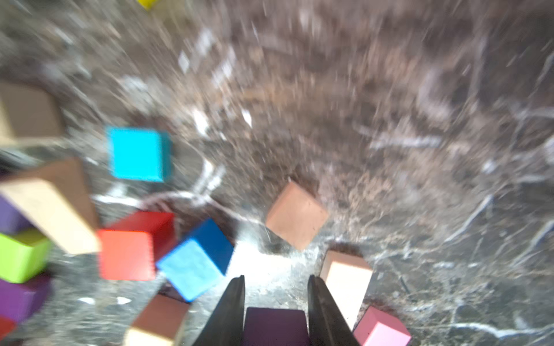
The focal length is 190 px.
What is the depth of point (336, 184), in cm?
13.7
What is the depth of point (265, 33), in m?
0.121
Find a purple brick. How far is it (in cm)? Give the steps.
Location: (275, 326)
Edges: (244, 326), (307, 326)
Size in pixels = 307 - 244 = 63 px
Physical size: about 2.5 cm
Depth = focal length * physical size / size in pixels = 190 * 2.5 / 63 = 7.5 cm
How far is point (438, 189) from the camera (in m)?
0.138
